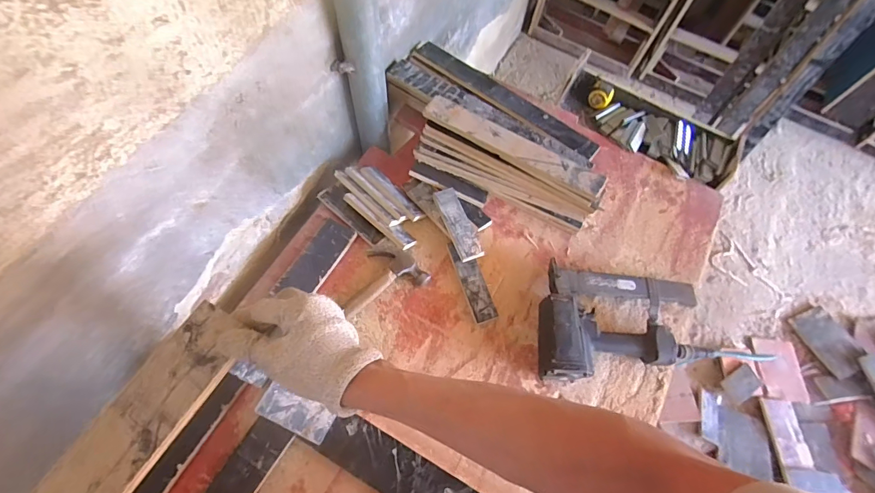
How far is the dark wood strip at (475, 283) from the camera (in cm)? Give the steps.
Endpoints: (450, 242), (482, 323)
True span: about 17.5 cm
Span in the image = sqrt((482 - 450)^2 + (323 - 242)^2) = 87 px
Focal length: about 420 px
Depth = focal length * true span / span in the image = 420 * 17.5 / 87 = 84.5 cm
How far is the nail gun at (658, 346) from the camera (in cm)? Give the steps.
Endpoints: (539, 304), (696, 304)
True span: about 30.3 cm
Span in the image = 696 - 539 = 157 px
Depth = focal length * true span / span in the image = 420 * 30.3 / 157 = 81.1 cm
